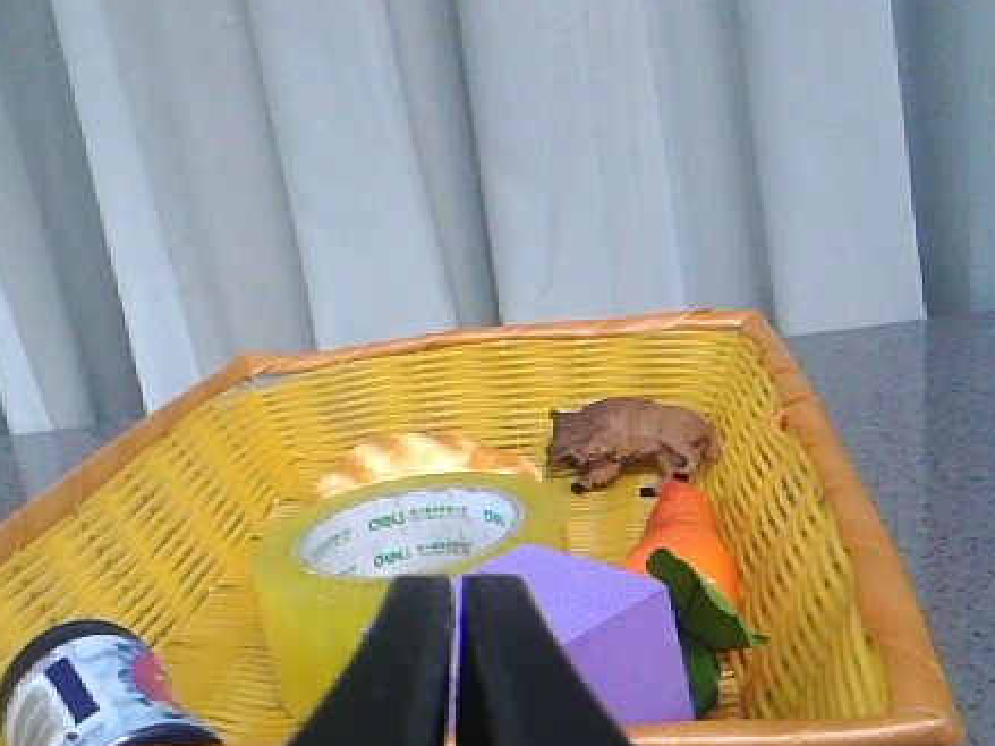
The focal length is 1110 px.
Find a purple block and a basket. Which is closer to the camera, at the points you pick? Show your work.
Purple block: pixel (610, 620), depth ≈ 27.6 cm
Basket: pixel (239, 450), depth ≈ 55.2 cm
Compare the depths: 27.6 < 55.2
Answer: purple block
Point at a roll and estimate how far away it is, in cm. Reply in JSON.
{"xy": [329, 558], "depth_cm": 40.7}
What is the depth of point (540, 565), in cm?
31.5
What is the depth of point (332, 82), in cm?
72.8
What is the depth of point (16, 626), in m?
0.373
